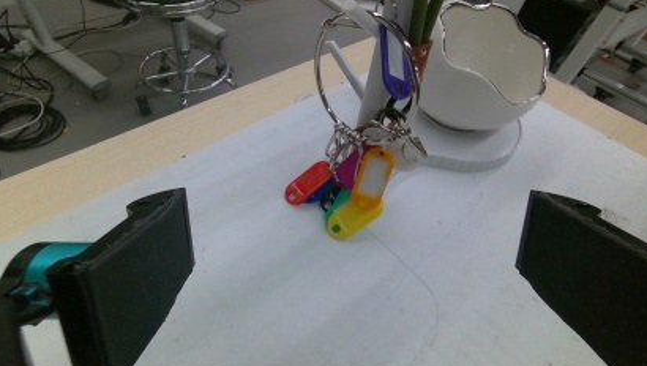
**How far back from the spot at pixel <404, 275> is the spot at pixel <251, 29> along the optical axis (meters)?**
1.47 metres

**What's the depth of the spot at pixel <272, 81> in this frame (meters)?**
0.43 metres

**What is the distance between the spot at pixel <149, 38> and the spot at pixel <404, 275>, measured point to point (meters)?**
1.73 metres

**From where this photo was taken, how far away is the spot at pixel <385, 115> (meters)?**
0.24 metres

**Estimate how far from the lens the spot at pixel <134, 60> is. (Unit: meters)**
1.45 metres

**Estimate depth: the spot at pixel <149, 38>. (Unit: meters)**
1.57 metres

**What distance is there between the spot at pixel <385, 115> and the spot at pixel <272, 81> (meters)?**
0.23 metres

